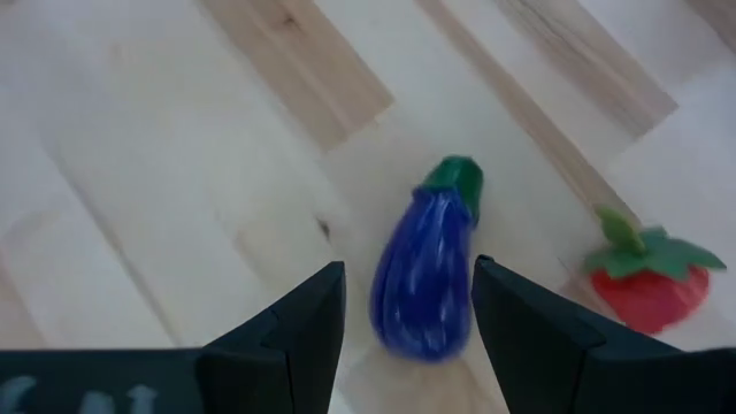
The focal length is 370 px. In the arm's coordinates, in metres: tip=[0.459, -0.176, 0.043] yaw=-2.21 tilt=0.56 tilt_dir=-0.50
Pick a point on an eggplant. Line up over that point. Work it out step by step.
Eggplant: at (426, 276)
Going straight down, the gripper lands at: (406, 276)
Gap right in the image ≈ 0.006 m
Gap up in the image ≈ 0.000 m
Image right, in the arm's axes = (cos(yaw), sin(yaw)) = (cos(-2.21), sin(-2.21)) = (-0.597, -0.803)
Image up, in the arm's axes = (-sin(yaw), cos(yaw)) = (0.803, -0.597)
Move = gap right × image right + gap up × image up = 0.006 × (-0.597, -0.803) + 0.000 × (0.803, -0.597) = (-0.004, -0.005) m
Target = tip + move = (0.459, -0.176) + (-0.004, -0.005) = (0.455, -0.181) m
Length of the move = √((-0.004)² + (-0.005)²) = 0.006 m
Lined up to begin with (within 0.02 m)? 0.006 < 0.02, so yes
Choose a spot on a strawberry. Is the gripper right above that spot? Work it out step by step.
Strawberry: at (644, 288)
Going straight down, the gripper lands at: (406, 276)
Gap right in the image ≈ 0.077 m
Gap up in the image ≈ -0.004 m
Image right, in the arm's axes = (cos(yaw), sin(yaw)) = (cos(-2.21), sin(-2.21)) = (-0.597, -0.803)
Image up, in the arm's axes = (-sin(yaw), cos(yaw)) = (0.803, -0.597)
Move = gap right × image right + gap up × image up = 0.077 × (-0.597, -0.803) + (-0.004) × (0.803, -0.597) = (-0.049, -0.059) m
Target = tip + move = (0.459, -0.176) + (-0.049, -0.059) = (0.410, -0.235) m
Length of the move = √((-0.049)² + (-0.059)²) = 0.077 m
Lined up (within 0.02 m)? 0.077 ≥ 0.02, so no
